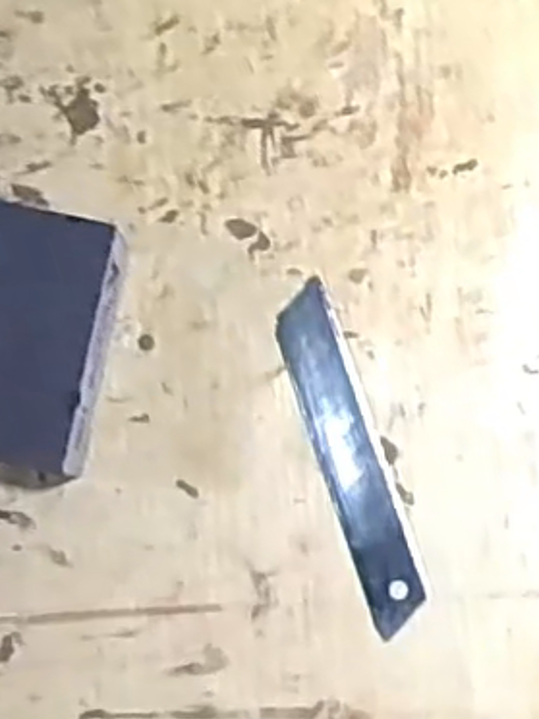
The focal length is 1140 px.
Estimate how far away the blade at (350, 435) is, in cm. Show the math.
Edges: (295, 294), (405, 623)
Real size ≈ 9.9 cm
Size in pixels = √((405 − 295)² + (623 − 294)²) = 347 px
Depth = focal length × real size / size in pixels = 1140 × 9.9 / 347 = 32.5 cm
